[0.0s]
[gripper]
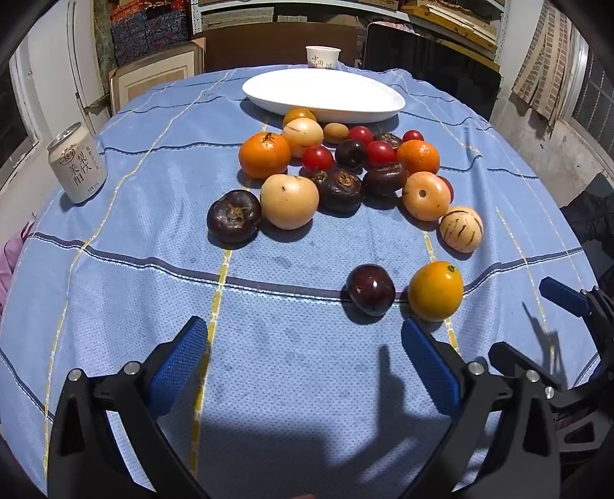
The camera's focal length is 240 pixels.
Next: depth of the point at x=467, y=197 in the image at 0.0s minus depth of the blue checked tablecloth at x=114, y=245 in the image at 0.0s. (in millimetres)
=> 58 mm
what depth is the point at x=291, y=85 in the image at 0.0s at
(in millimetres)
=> 357 mm
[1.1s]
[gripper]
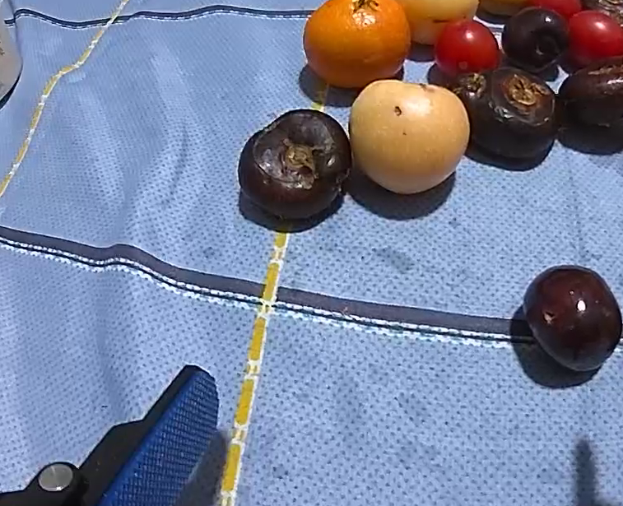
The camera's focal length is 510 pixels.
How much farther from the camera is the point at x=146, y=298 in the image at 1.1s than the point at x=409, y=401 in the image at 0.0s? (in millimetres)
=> 62 mm
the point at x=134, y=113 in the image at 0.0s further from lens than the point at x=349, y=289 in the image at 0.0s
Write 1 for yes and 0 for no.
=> 1
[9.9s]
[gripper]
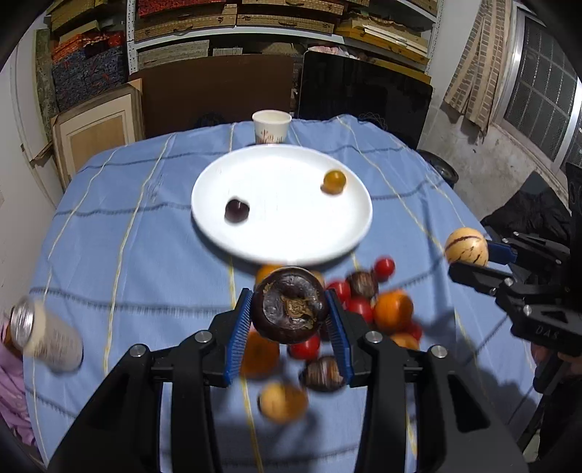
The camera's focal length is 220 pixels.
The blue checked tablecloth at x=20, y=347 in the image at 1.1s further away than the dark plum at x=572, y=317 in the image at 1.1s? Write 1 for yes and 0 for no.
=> 1
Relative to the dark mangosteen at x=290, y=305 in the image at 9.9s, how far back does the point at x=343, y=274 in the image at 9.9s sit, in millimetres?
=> 162 mm
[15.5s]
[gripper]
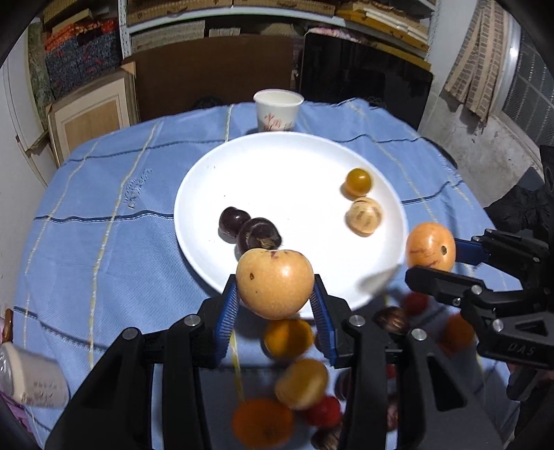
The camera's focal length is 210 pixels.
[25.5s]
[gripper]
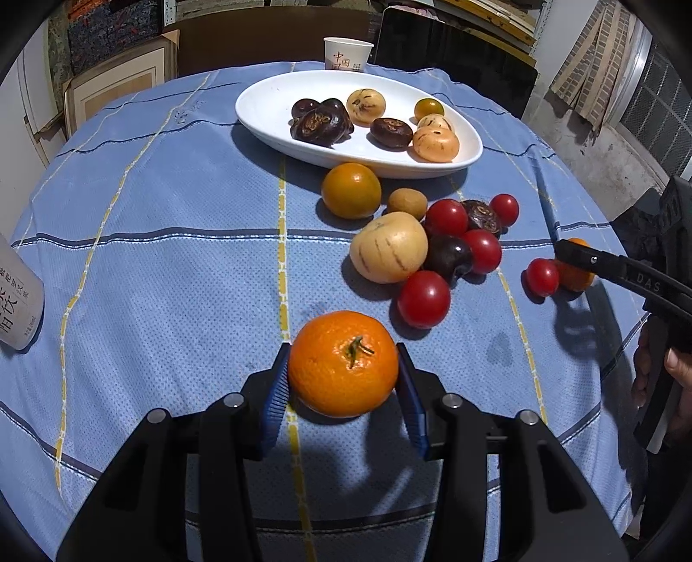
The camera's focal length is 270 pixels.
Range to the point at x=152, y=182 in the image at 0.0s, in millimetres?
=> 203 mm
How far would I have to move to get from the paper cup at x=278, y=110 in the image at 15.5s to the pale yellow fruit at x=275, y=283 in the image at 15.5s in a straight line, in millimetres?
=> 252 mm
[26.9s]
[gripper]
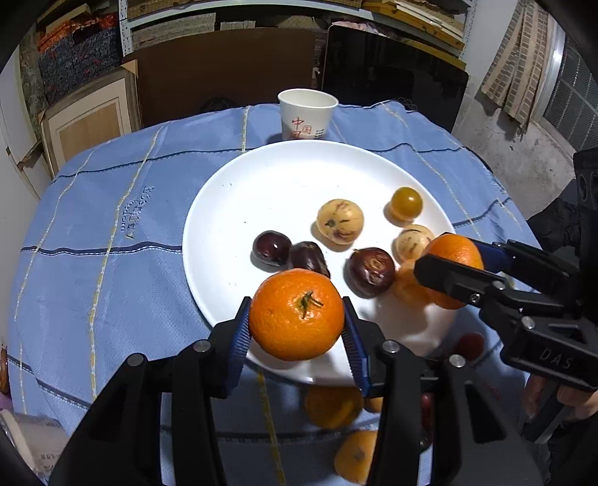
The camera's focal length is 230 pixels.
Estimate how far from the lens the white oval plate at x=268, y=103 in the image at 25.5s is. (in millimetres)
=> 237 mm
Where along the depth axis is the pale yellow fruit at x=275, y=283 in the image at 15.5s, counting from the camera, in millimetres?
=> 93 mm
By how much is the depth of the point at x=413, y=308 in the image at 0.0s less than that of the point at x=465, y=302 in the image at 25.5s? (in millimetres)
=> 28 mm
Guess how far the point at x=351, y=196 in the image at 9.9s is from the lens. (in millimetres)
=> 340 mm
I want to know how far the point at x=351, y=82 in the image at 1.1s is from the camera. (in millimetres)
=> 202 mm
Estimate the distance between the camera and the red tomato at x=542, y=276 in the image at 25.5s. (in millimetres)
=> 160 mm
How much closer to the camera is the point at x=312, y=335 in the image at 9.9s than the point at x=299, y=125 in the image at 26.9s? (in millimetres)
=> 138 mm
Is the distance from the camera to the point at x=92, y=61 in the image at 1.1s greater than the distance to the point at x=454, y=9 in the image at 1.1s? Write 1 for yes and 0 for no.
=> 1
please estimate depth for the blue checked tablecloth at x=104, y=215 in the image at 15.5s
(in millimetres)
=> 222 mm
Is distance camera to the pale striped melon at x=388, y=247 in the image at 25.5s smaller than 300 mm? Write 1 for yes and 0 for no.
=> 1
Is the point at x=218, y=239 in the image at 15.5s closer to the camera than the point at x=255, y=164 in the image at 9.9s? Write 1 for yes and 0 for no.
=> 1
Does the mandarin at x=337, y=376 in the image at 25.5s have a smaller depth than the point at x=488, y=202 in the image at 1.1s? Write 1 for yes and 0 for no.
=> 1
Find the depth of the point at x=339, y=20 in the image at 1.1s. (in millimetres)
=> 189 mm
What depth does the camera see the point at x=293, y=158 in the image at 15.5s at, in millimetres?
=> 291 mm
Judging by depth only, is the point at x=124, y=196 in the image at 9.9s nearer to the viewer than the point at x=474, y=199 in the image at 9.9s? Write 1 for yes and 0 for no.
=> 1
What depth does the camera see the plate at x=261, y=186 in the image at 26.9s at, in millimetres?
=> 236 mm
